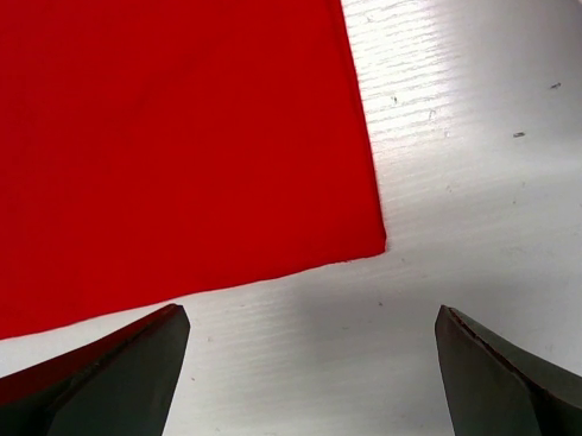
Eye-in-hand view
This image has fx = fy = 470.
| the red cloth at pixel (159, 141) lateral side vs the fingertips | left |
| the red cloth offset from fingertips along pointing direction (mm) | 92 |
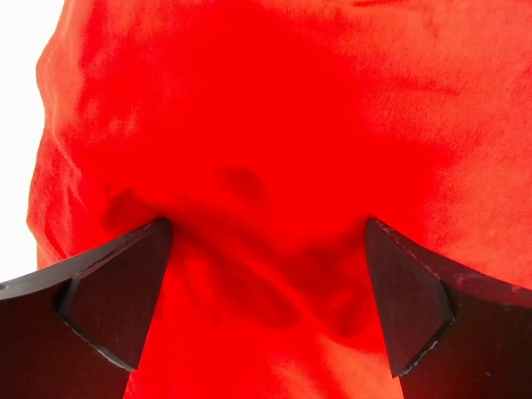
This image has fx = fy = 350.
| the red cloth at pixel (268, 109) offset from fingertips along pointing direction (mm) | 24 |
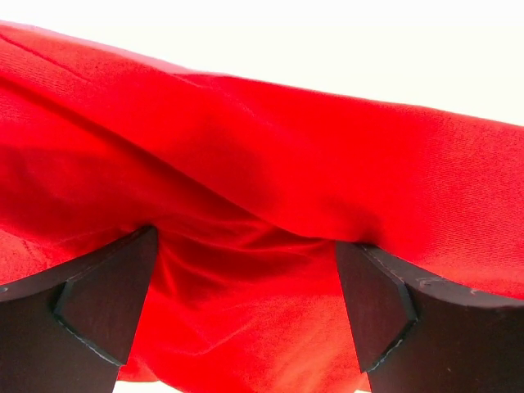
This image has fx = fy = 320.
| the red cloth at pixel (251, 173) offset from fingertips along pointing direction (mm) | 6 |
